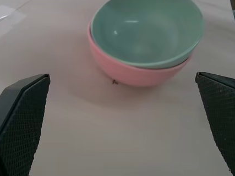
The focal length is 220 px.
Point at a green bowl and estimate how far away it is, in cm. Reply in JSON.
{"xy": [147, 28], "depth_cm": 29.9}
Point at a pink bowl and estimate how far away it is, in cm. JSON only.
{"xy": [134, 72], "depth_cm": 22.0}
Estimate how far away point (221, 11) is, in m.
0.46
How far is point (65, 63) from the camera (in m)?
0.30
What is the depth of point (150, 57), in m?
0.29
